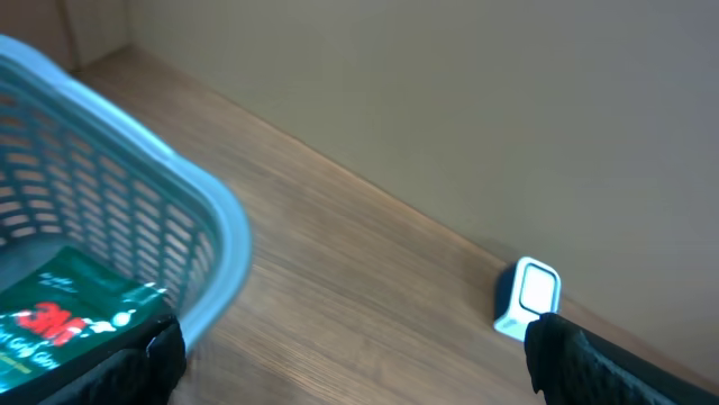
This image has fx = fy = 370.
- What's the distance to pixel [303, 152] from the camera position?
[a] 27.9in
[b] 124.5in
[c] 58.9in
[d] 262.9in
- [a]
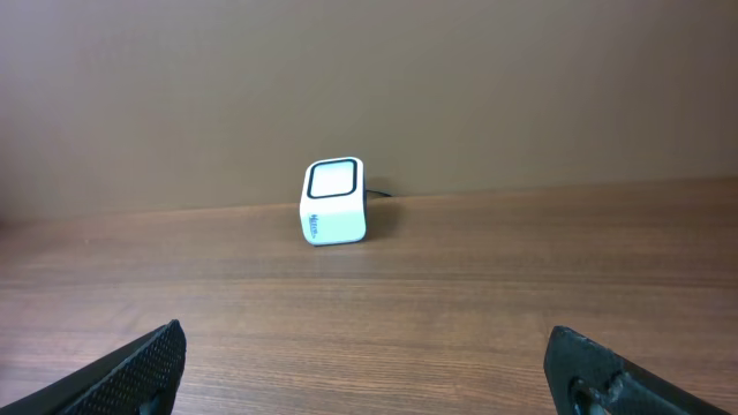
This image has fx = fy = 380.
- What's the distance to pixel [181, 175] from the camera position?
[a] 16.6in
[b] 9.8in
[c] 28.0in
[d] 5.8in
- [c]
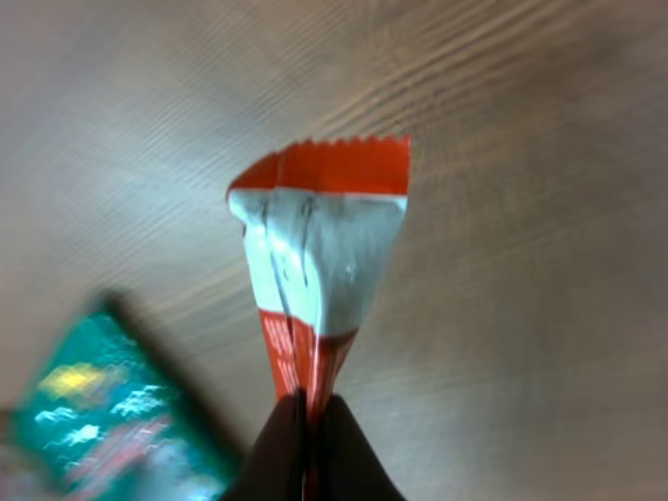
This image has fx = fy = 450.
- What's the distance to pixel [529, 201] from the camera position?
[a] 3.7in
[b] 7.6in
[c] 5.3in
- [c]
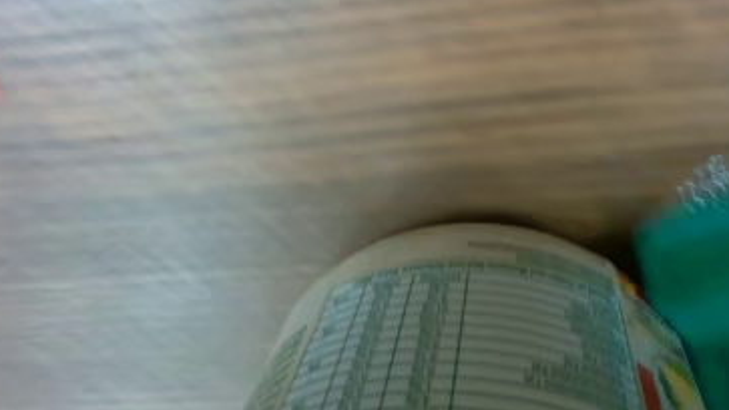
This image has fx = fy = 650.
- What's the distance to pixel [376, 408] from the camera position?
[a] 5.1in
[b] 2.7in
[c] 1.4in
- [b]
